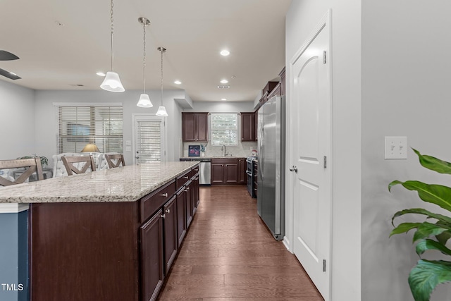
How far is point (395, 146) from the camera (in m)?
1.086
